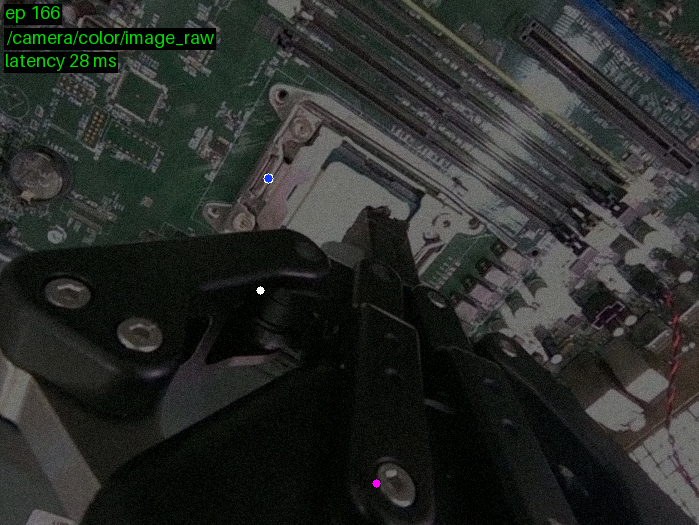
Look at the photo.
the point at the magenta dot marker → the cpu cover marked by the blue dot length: 15.0 centimetres
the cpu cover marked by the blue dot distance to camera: 19.6 centimetres
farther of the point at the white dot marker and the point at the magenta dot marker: the point at the white dot marker
